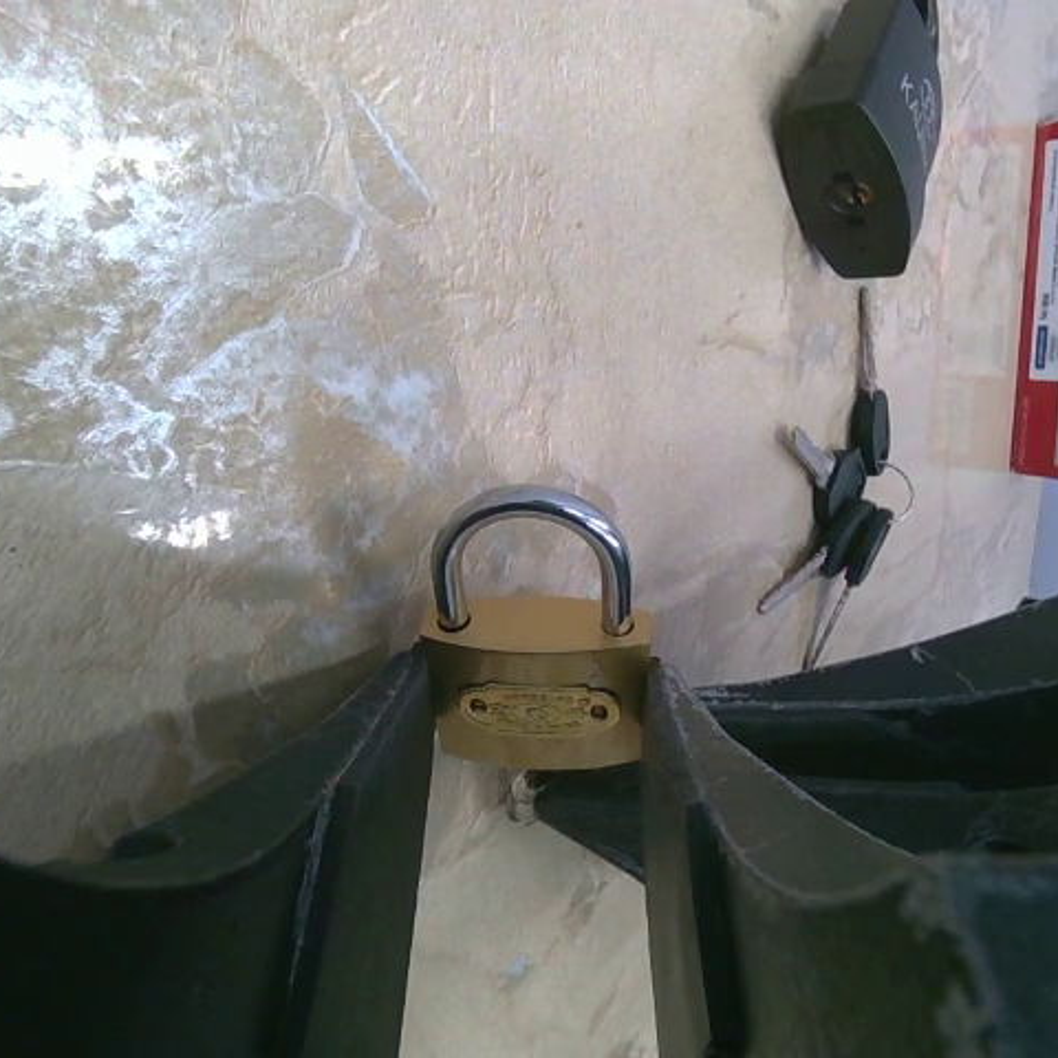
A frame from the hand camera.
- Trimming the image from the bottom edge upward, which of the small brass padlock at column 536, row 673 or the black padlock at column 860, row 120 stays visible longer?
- The black padlock.
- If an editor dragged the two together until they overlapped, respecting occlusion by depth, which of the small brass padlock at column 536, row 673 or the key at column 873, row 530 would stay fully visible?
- The small brass padlock.
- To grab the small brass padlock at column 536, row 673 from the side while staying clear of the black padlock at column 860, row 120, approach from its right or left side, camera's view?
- Left.
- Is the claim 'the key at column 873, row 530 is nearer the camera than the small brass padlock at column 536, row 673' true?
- No.
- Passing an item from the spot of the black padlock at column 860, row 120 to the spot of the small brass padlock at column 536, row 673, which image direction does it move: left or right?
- Left.
